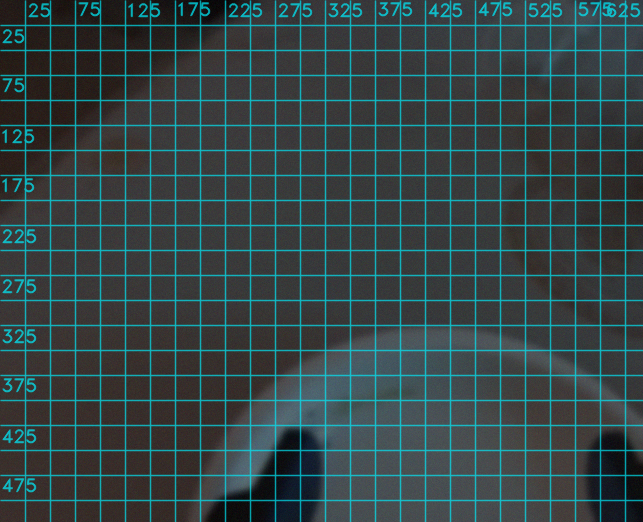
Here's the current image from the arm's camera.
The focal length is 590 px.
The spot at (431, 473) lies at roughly 16.6 cm from the camera.
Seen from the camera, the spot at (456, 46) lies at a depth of 38.9 cm.
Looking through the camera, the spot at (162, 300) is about 20.3 cm away.
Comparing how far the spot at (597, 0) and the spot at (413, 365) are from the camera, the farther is the spot at (597, 0).
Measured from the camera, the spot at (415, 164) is 28.2 cm away.
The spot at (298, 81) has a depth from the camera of 31.5 cm.
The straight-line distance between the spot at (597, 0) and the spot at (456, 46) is 34.4 cm.
